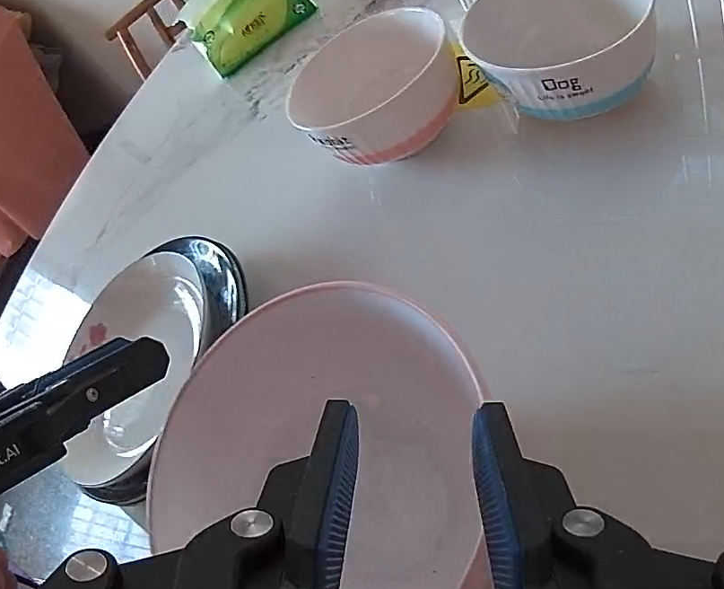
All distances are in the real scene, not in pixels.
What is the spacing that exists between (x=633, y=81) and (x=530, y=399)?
17.2 cm

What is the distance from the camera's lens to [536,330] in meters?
0.25

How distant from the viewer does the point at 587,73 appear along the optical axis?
0.777 ft

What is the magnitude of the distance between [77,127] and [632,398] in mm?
2964

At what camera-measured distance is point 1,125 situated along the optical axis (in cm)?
183.2

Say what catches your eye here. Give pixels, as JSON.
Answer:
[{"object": "yellow sticker", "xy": [471, 81]}, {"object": "pink plate", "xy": [323, 386]}]

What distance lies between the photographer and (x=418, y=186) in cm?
33.6

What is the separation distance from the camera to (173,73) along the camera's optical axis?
27.83 inches

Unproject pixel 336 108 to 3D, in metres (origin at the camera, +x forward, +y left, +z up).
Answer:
(0.368, 0.019, 0.128)

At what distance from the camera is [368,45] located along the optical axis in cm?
36.2

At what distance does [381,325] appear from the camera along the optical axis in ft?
0.68

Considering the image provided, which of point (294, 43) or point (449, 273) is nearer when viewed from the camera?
point (449, 273)

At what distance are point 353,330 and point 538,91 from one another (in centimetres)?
15.5

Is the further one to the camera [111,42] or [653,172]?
[111,42]

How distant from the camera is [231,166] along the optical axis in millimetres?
472

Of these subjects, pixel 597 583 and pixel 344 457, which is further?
pixel 344 457

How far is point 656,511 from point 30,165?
2423 mm

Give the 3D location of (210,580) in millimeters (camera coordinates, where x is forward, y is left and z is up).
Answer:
(68, 22, -40)
